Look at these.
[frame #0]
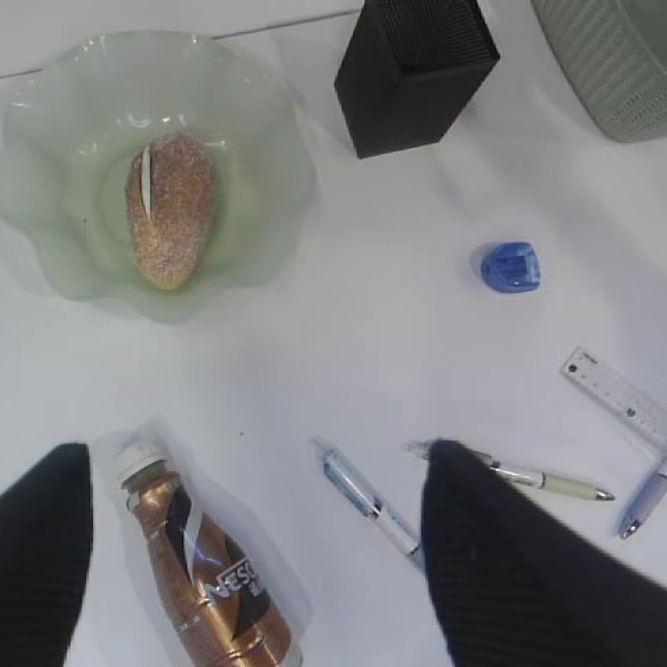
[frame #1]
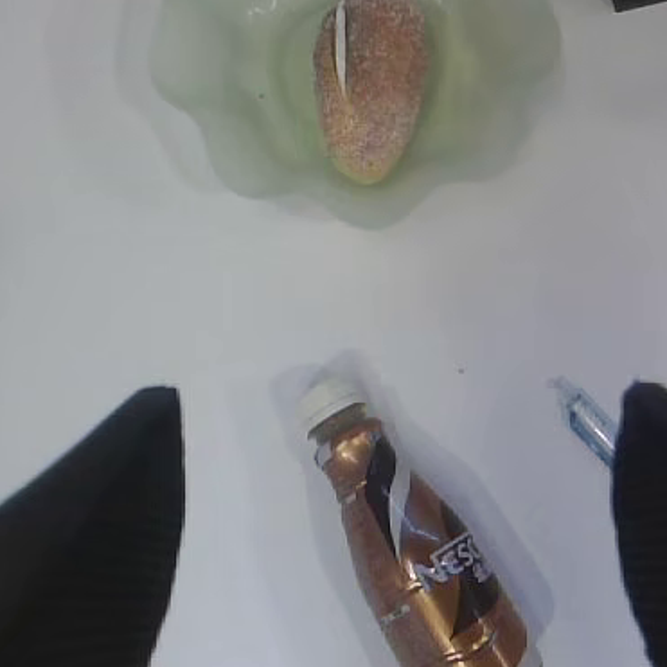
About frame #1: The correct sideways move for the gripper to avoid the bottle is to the left.
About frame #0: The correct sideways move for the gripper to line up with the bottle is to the left.
